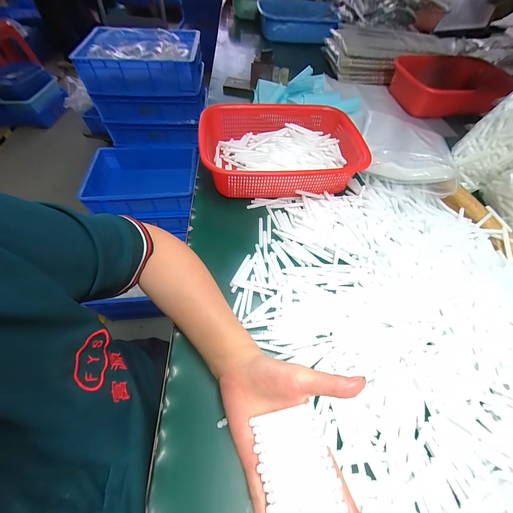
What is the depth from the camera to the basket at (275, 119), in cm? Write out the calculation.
Edge pixels: (199, 152), (371, 153)
Physical span parallel to the image plane ≈ 32.5 cm
Apparent span = √((371 - 199)² + (153 - 152)²) = 172 px
Focal length ≈ 240 px
Depth = focal length × physical span / apparent span = 240 × 32.5 / 172 = 45.3 cm
